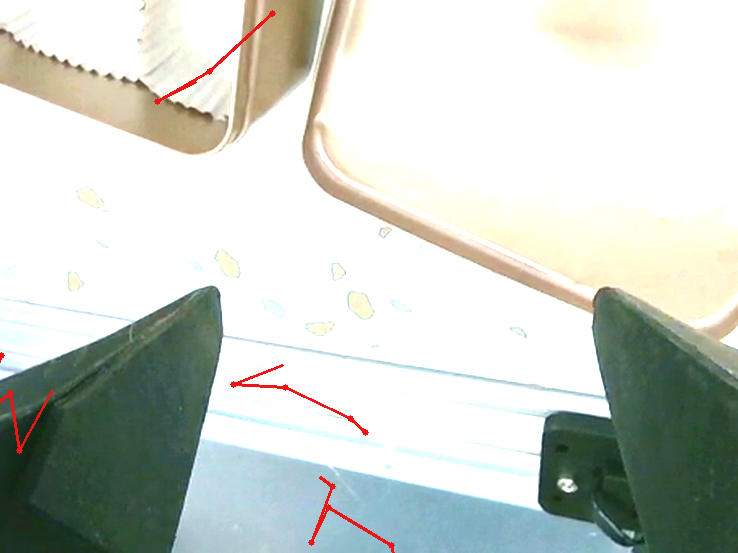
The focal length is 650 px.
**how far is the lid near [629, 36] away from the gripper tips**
It measures 124 mm.

